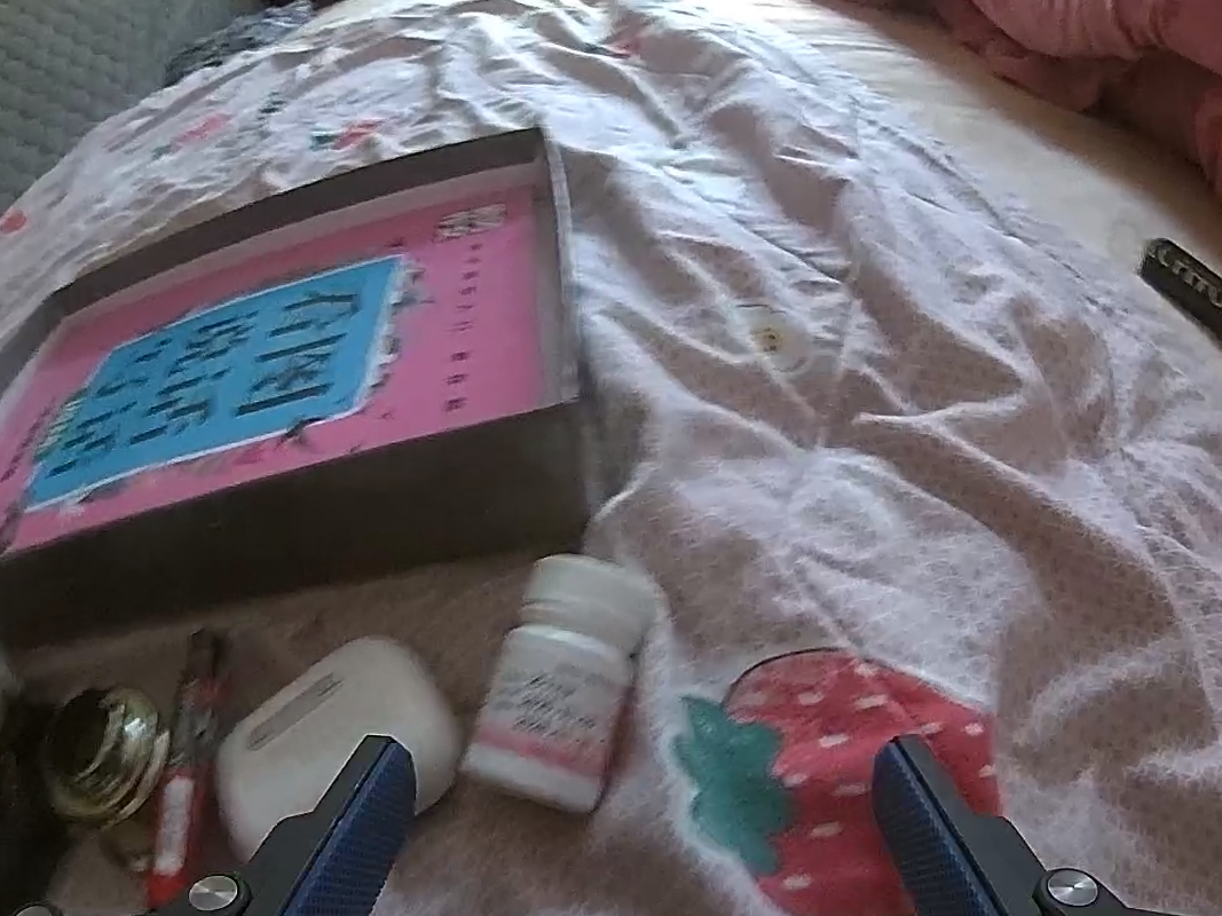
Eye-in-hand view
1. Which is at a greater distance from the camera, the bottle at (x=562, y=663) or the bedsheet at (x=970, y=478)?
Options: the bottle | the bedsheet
the bedsheet
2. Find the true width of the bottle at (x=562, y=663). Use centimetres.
2.5 cm
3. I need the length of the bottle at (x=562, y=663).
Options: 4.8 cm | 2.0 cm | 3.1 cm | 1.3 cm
4.8 cm
